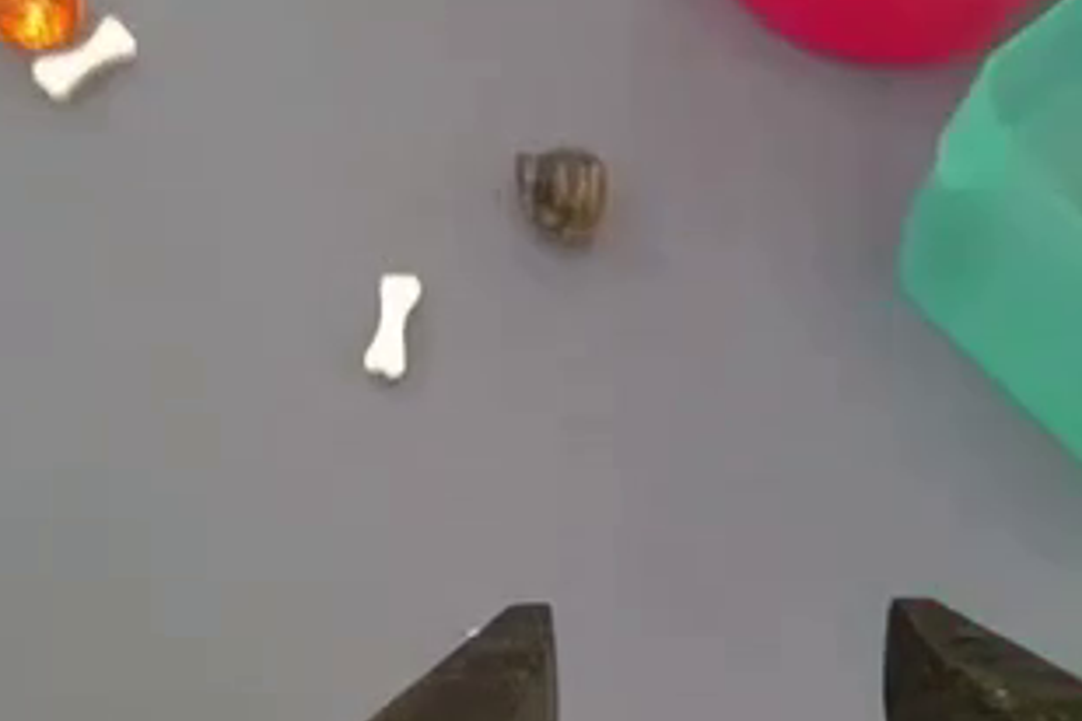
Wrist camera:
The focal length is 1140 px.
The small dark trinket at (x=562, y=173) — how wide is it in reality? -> The small dark trinket at (x=562, y=173): about 0.021m.
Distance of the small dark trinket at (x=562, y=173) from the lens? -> Depth: 0.274m.
